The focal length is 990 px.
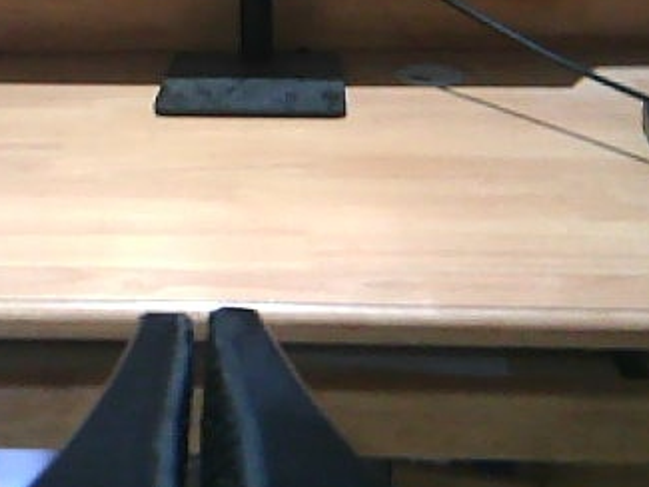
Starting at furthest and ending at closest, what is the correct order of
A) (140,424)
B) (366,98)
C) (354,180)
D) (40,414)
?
1. (366,98)
2. (354,180)
3. (40,414)
4. (140,424)

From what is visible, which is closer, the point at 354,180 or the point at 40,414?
the point at 40,414

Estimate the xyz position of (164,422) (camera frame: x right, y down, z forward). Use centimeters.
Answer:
(-1.4, 1.6, 9.0)

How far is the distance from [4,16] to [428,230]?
55.0cm

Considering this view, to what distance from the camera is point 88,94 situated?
886mm

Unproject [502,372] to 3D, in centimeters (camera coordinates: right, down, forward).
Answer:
(10.6, 7.6, 63.4)

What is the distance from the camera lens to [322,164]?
758mm

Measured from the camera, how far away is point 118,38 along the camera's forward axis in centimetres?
99.8

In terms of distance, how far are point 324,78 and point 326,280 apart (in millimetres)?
351

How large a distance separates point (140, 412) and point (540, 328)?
20.32 inches

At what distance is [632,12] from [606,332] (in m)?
0.547

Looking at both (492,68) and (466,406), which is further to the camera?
(492,68)

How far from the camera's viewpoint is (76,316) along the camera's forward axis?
1.878ft

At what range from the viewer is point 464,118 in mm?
856

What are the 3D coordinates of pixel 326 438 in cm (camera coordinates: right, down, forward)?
(0.0, 1.7, 9.1)

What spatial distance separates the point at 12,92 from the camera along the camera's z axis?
88.8cm

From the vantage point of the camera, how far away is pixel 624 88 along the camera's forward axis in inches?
33.54

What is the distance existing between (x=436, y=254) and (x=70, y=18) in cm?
53.0

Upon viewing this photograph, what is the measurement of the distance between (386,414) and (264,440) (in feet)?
1.785

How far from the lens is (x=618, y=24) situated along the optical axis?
1.041m

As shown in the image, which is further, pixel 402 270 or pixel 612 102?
pixel 612 102

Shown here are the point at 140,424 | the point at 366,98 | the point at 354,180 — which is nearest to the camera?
the point at 140,424

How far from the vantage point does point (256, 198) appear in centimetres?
70.3
